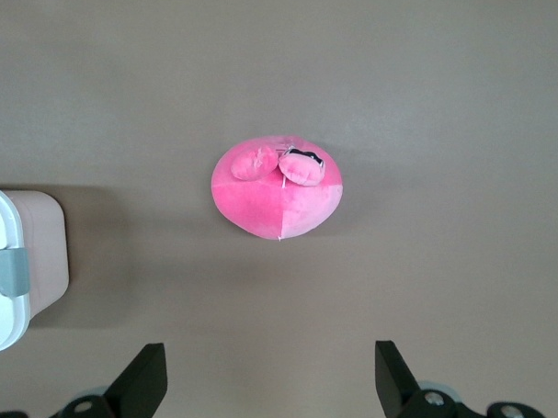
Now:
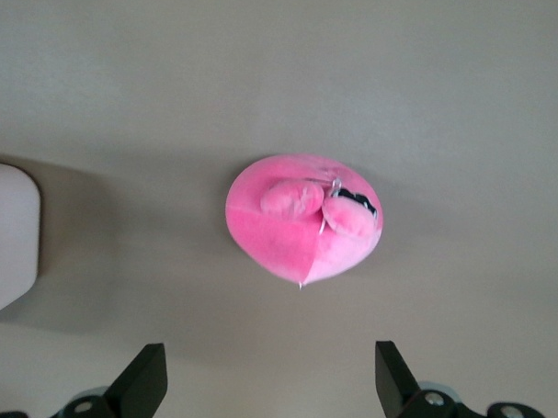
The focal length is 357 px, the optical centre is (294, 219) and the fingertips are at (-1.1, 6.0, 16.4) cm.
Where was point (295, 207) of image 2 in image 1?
[255, 164]
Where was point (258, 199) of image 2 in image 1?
[230, 169]
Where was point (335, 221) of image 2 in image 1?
[289, 172]
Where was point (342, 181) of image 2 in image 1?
[295, 146]
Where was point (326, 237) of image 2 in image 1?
[289, 190]
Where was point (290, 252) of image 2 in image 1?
[264, 208]
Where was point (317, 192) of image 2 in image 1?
[270, 151]
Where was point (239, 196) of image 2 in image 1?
[219, 175]
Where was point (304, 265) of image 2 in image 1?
[277, 218]
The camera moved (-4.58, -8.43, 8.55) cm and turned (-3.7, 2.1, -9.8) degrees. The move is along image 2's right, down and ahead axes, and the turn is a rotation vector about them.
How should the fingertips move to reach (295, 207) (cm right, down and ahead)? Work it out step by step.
In image 1: (255, 164)
Lens distortion: small
With the camera's turn undone = (255, 164) rotated by (3.7, -2.1, 9.8) degrees = (253, 133)
Disparity in y = 133 - 207 = -74 px
Pixels from centre = 133 - 219 = -86 px
Depth = (focal length * move down - pixels from centre * move ahead) / disparity = (357 * (-8.43) - (-86) * 8.55) / (-74) = (-3009.51 - (-735.3)) / (-74) = -2274.21 / (-74) = 30.7 cm
Right of the camera = (x - centre x) * depth / focal length = (295 - 294) * 30.7 / 357 = 0.1 cm
Down from the camera = (y - centre y) * depth / focal length = (207 - 219) * 30.7 / 357 = -1.0 cm
From the fingertips = (right, down, depth) - fingertips = (0.1, -1.0, 30.7) - (-1.1, 6.0, 16.4) = (1.2, -7.0, 14.3) cm
Would the fingertips close on that exact spot? no
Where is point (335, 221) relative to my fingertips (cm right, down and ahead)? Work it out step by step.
In image 1: (289, 172)
Lens distortion: small
With the camera's turn undone = (289, 172) rotated by (3.7, -2.1, 9.8) degrees = (286, 147)
Disparity in y = 147 - 221 = -74 px
Pixels from centre = 147 - 219 = -72 px
Depth = (focal length * move down - pixels from centre * move ahead) / disparity = (357 * (-8.43) - (-72) * 8.55) / (-74) = (-3009.51 - (-615.6)) / (-74) = -2393.91 / (-74) = 32.4 cm
Right of the camera = (x - centre x) * depth / focal length = (335 - 294) * 32.4 / 357 = 3.7 cm
Down from the camera = (y - centre y) * depth / focal length = (221 - 219) * 32.4 / 357 = 0.2 cm
From the fingertips = (right, down, depth) - fingertips = (3.7, 0.2, 32.4) - (-1.1, 6.0, 16.4) = (4.8, -5.8, 16.0) cm
Would the fingertips close on that exact spot? no
